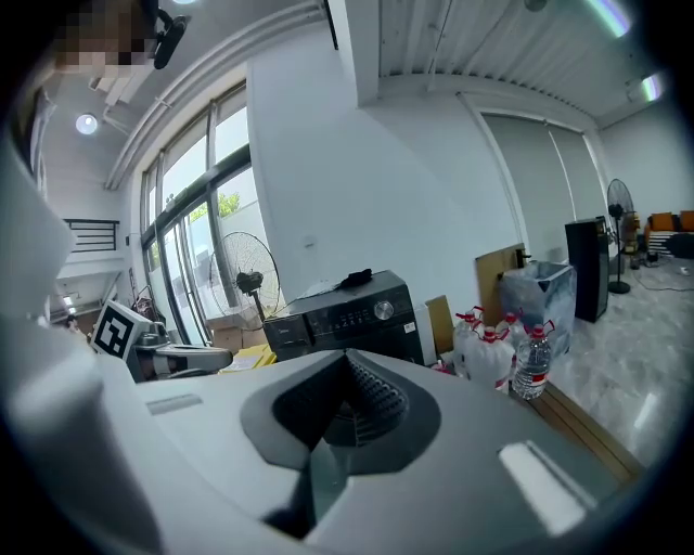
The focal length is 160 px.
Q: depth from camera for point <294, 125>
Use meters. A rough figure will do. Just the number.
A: 1.27
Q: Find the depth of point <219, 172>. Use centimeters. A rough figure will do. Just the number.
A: 165
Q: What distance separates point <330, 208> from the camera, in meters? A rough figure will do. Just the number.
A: 1.32
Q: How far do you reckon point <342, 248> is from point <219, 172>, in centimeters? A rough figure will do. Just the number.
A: 204
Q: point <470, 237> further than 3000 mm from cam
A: no
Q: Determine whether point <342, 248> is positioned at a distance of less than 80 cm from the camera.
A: no
